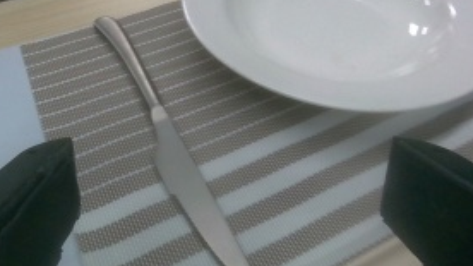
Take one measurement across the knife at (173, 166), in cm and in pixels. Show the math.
True size: about 2.0 cm
Edge pixels: (160, 174), (191, 157)
Size in pixels = sqrt((191 - 160)^2 + (174 - 157)^2) = 35 px
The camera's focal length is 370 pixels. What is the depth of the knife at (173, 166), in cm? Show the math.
Distance = focal length * true size / size in pixels = 370 * 2.0 / 35 = 21.1 cm
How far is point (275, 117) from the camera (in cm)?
23.1
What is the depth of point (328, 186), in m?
0.202
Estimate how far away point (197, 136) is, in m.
0.224
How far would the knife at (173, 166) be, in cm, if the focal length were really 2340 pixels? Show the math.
Distance = focal length * true size / size in pixels = 2340 * 2.0 / 35 = 133.7 cm
